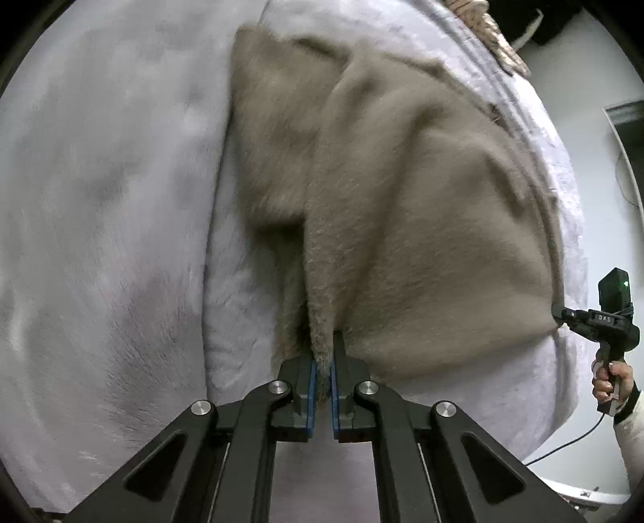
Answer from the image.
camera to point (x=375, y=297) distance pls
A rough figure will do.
Roughly 13 cm

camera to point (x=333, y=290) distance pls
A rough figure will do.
Roughly 11 cm

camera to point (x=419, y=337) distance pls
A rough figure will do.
Roughly 13 cm

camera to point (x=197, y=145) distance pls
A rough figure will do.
Roughly 9 cm

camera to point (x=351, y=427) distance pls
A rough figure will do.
Roughly 7 cm

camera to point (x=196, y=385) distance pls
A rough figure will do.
Roughly 9 cm

